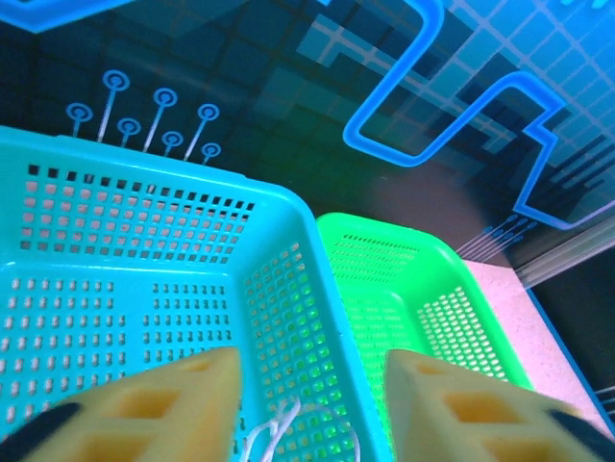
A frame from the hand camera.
| distance to point x=471, y=213 minus distance to point x=82, y=18 (mm) | 340 |
| distance to point x=444, y=351 minus distance to point x=412, y=420 (mm) | 398 |
| distance to point x=533, y=30 minus distance to point x=36, y=172 (mm) | 88 |
